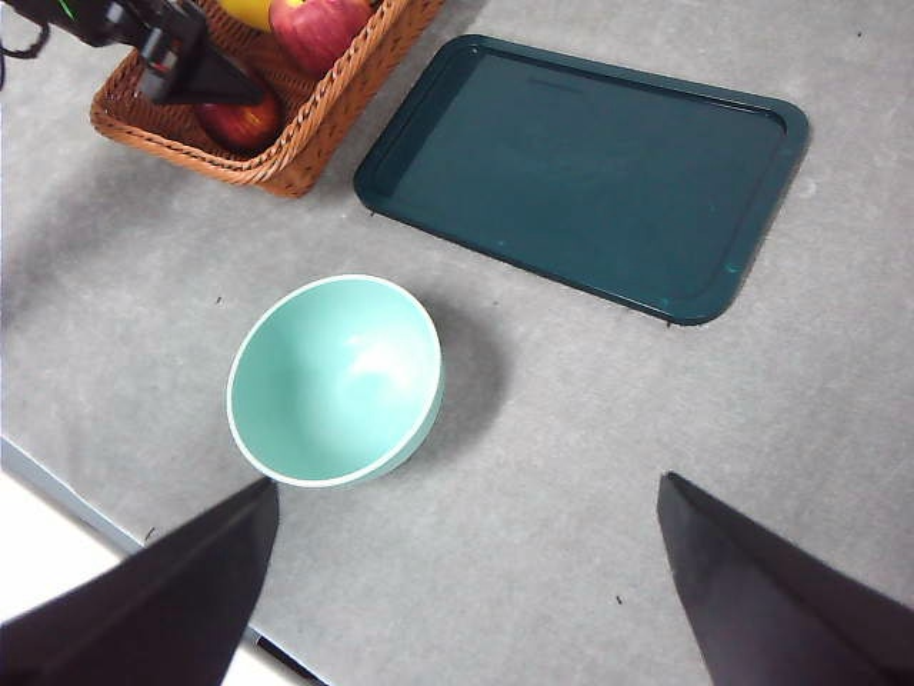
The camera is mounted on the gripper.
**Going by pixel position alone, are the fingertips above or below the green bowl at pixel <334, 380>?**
Below

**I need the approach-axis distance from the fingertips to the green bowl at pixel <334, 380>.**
25.9 cm

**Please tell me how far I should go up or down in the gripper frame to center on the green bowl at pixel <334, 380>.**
9.5 cm down

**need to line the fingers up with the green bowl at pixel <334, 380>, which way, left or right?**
Left

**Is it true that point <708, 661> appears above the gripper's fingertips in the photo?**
No

